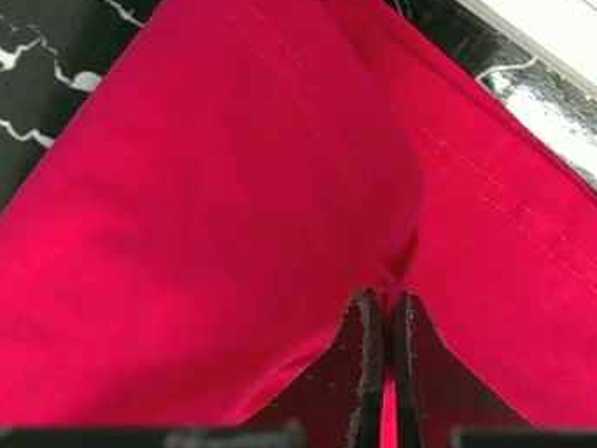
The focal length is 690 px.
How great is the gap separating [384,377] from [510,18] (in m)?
0.126

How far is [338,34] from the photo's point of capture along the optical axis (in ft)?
0.601

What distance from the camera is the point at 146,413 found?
23.3 centimetres

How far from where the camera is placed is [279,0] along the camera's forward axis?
0.181 m

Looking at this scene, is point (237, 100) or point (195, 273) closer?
point (237, 100)

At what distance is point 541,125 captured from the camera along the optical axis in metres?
0.196

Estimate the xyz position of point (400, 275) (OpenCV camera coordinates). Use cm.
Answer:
(3.2, 1.6, 21.3)

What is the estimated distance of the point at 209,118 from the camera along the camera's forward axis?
19.5 cm

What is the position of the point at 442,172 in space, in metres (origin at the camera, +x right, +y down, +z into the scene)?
(0.043, -0.015, 0.202)

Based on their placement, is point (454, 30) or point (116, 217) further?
point (116, 217)

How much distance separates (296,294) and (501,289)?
0.066 metres

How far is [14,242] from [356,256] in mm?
102

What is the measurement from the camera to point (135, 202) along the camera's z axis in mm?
208

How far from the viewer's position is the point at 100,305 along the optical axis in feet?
0.728

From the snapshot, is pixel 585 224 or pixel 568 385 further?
pixel 568 385

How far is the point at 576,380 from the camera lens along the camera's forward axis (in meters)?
0.225

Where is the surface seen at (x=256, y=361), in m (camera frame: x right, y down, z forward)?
(-0.012, 0.043, 0.218)

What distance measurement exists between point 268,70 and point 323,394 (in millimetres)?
116

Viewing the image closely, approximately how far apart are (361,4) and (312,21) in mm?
16

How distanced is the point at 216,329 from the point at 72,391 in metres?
0.055

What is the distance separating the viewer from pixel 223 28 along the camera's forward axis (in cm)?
18.4
